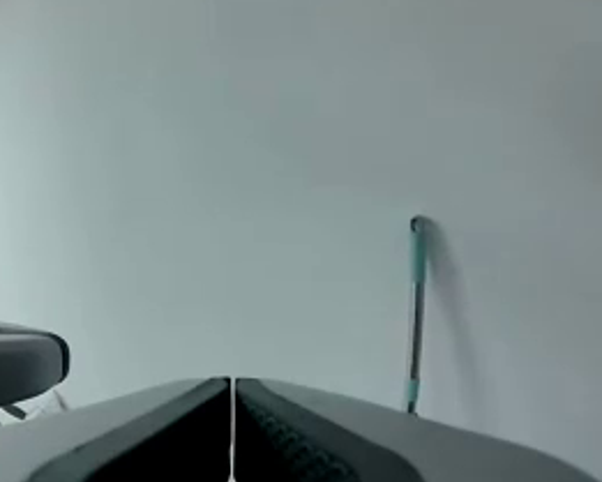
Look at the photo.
1. Going by depth from the camera, is the spot at pixel (340, 372) the nearer one relative to the spot at pixel (508, 21)? True or false?
False
2. what is distance of the spot at pixel (12, 19) to the camera
Report lengths in cm. No need to be exact.
Approximately 94 centimeters.
3. Camera distance of the spot at pixel (372, 328)? Report lengths in cm. No need to be exact.
66 centimeters or so.
